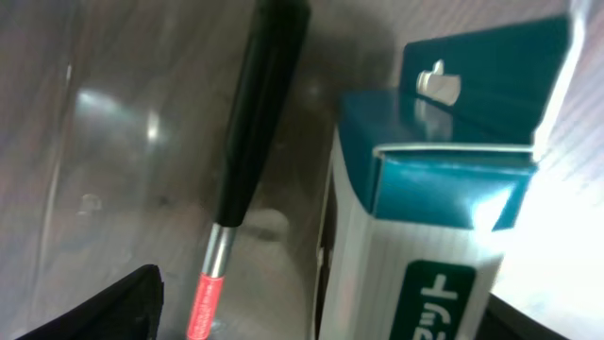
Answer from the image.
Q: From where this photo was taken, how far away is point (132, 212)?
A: 13.2 cm
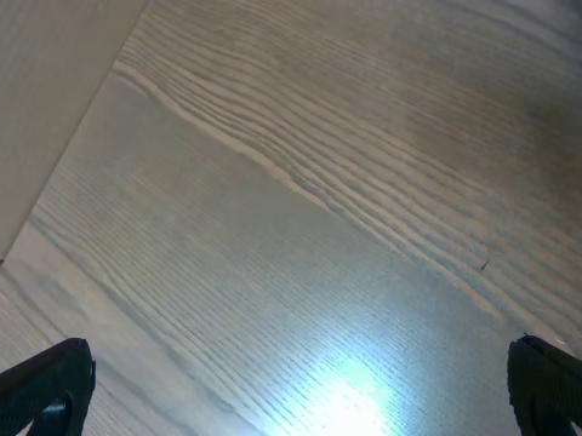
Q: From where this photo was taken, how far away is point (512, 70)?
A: 29.5 cm
